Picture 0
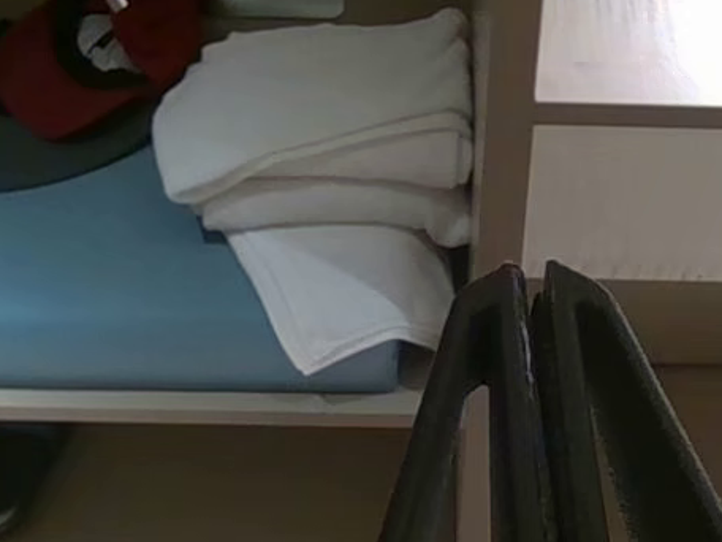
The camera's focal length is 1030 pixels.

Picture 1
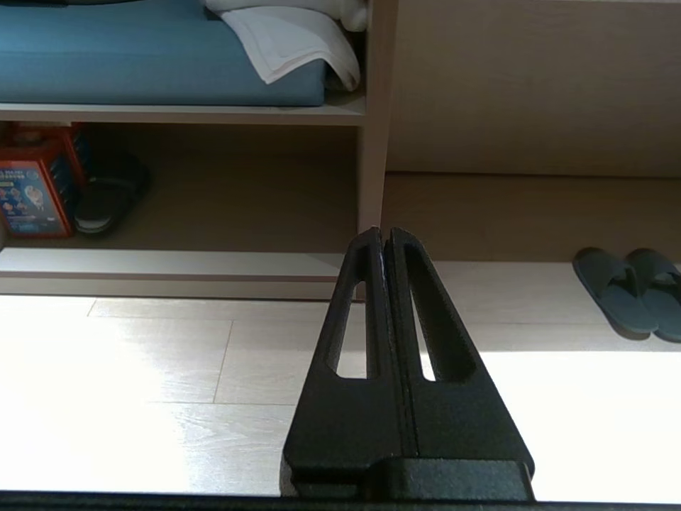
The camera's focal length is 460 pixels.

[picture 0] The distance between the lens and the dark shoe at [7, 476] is 1.31 m.
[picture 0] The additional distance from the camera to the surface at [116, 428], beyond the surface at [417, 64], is 0.40 m.
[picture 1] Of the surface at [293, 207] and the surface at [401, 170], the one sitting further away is the surface at [401, 170].
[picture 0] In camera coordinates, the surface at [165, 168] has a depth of 0.99 m.
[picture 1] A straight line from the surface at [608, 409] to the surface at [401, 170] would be 0.82 m long.
